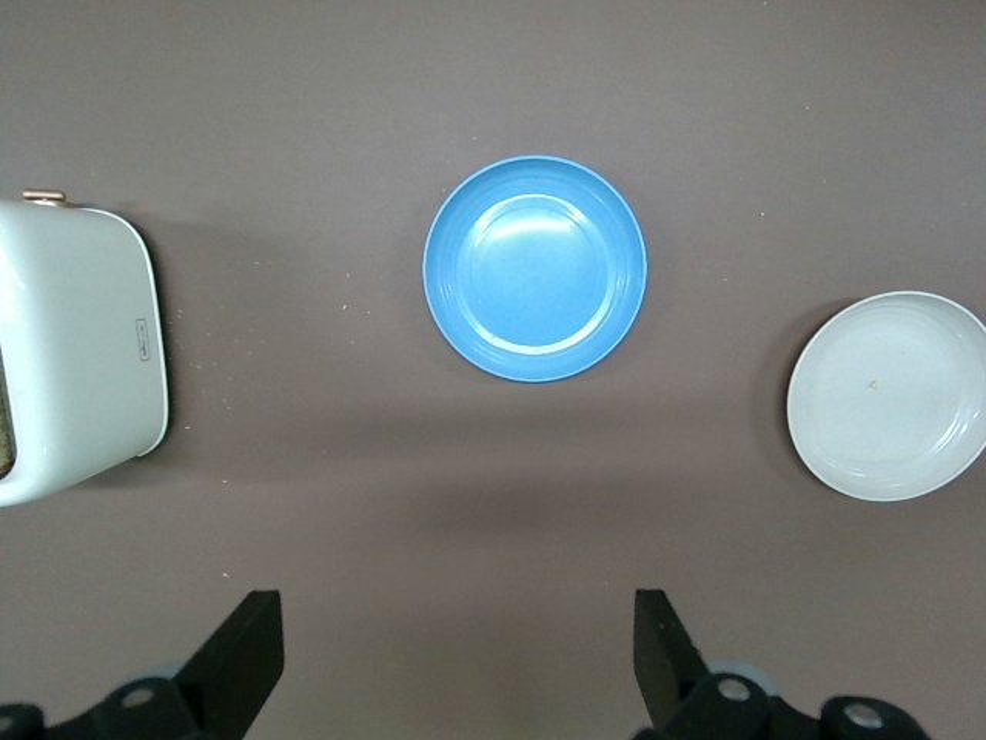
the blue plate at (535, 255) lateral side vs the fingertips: Right
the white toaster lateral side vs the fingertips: Left
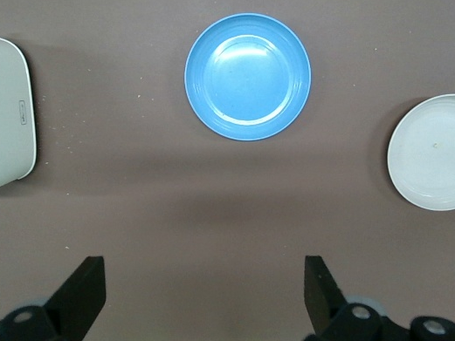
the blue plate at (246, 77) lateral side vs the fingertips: Right
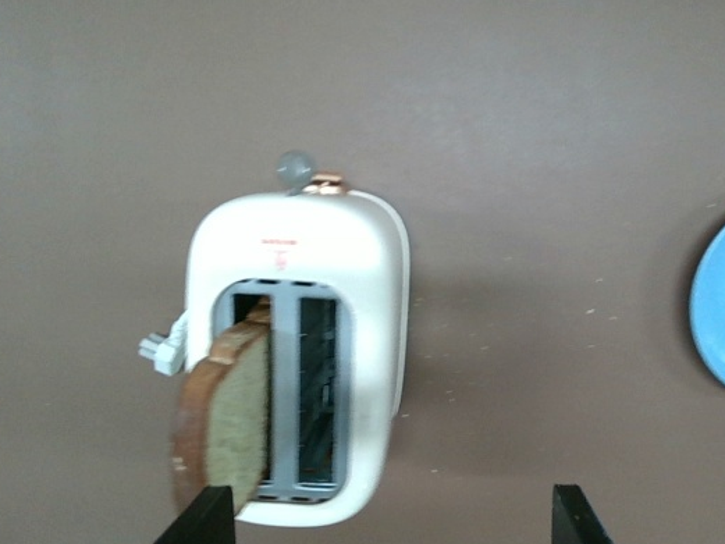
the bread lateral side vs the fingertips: Left
